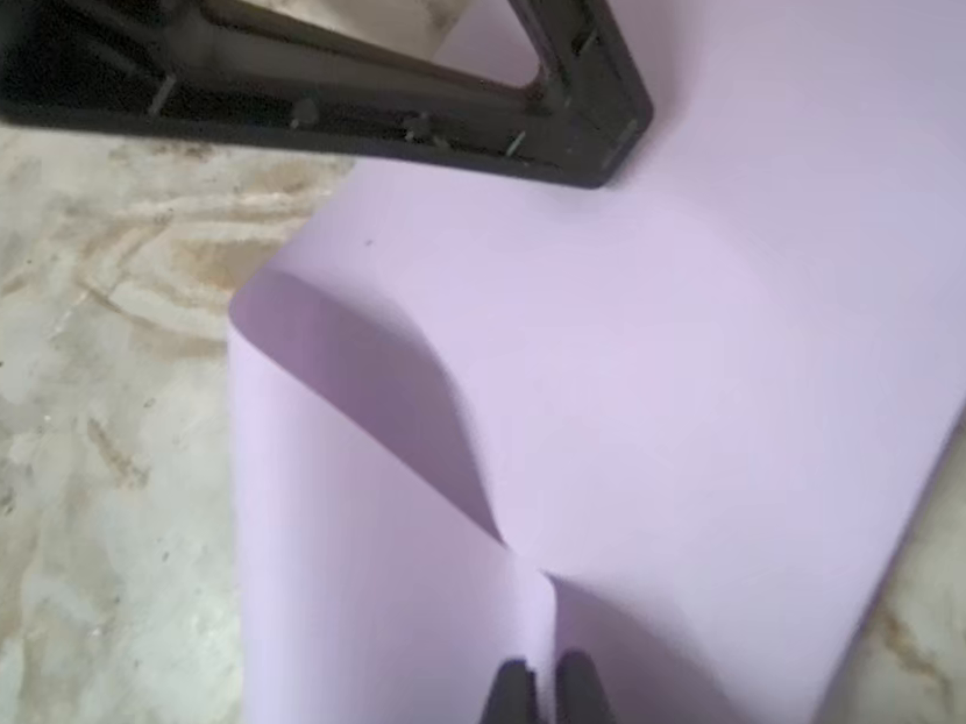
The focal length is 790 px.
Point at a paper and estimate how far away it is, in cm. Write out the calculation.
Location: (716, 283)
Edges: (274, 257), (909, 529)
Apparent size = √((909 − 274)² + (529 − 257)²) = 691 px
True size ≈ 10.4 cm
Depth = focal length × true size / apparent size = 790 × 10.4 / 691 = 11.9 cm
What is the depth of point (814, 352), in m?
0.10
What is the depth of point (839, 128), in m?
0.11
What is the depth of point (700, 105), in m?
0.12
